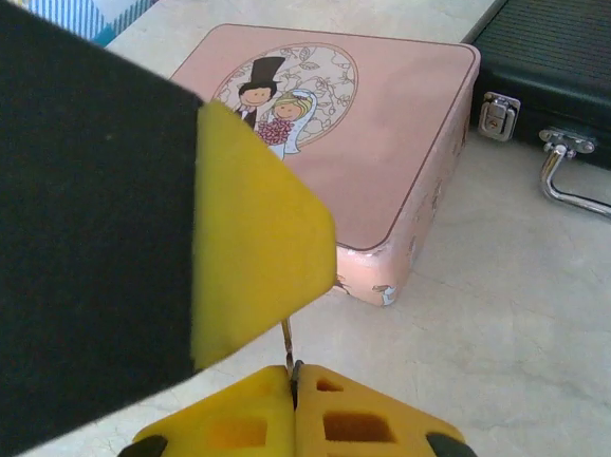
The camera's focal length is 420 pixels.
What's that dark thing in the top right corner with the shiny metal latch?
A black case with a handle
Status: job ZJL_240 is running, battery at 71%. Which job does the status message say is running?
The job that's running is ZJL_240.
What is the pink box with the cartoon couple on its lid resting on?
A pale, marble-look surface
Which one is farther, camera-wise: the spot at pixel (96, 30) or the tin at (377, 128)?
Looks like the spot at pixel (96, 30).
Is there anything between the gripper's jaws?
A thin, brownish, rod-like piece sticks up from between the yellow jaws, but it's unclear what it is.
